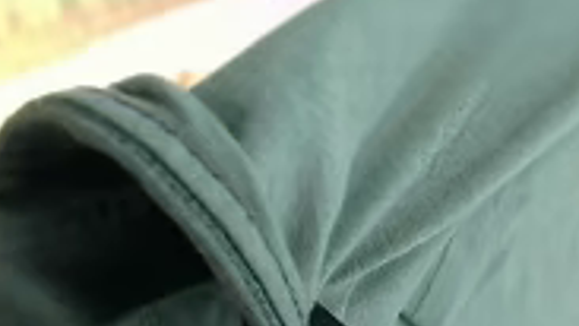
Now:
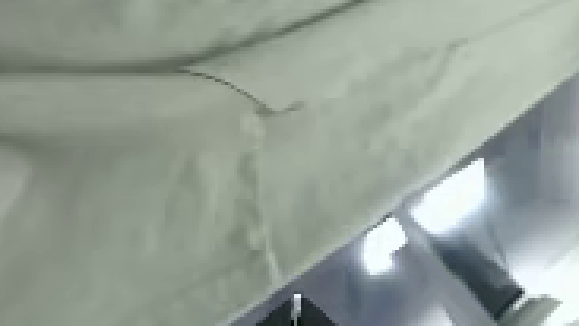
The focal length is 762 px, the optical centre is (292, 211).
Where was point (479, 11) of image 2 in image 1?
out of view
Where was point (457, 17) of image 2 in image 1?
out of view
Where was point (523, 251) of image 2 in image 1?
out of view
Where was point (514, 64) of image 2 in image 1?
out of view
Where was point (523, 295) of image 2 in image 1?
out of view
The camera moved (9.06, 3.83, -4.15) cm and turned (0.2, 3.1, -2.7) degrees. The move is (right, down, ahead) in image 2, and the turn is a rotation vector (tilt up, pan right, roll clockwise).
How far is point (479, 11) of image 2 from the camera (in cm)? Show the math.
Match in image 1: out of view, so can't triangulate
Estimated depth ≈ 44.4 cm
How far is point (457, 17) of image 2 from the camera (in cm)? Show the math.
Match in image 1: out of view, so can't triangulate
Estimated depth ≈ 42.7 cm
